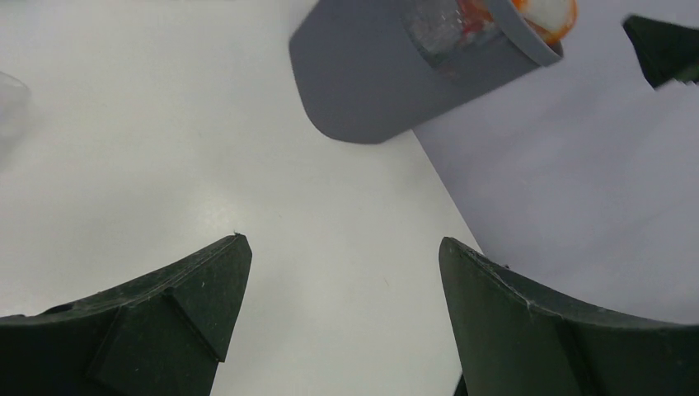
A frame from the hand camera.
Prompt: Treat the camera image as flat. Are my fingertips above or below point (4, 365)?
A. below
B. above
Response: B. above

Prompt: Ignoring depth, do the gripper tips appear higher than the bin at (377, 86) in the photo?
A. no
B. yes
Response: A. no

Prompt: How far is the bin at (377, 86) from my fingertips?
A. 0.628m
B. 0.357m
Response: B. 0.357m

